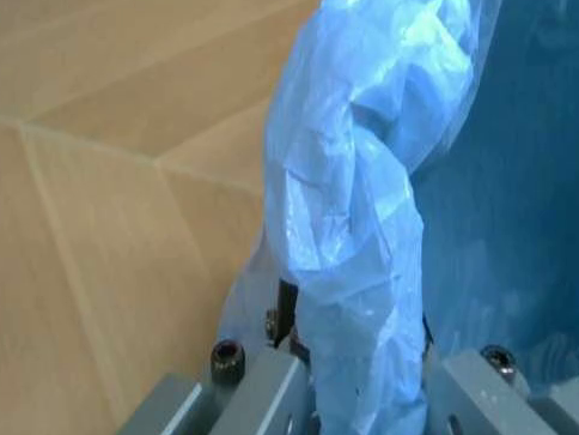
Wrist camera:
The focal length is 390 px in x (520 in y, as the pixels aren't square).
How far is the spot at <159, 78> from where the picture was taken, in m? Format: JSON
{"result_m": 0.629}

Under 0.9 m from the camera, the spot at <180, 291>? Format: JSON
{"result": true}

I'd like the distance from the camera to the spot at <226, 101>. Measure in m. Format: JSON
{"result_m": 0.623}

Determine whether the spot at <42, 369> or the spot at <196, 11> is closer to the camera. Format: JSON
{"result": "spot at <42, 369>"}

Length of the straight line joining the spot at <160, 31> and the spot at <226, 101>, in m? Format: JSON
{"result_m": 0.166}

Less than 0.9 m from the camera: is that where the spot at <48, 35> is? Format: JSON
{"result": true}

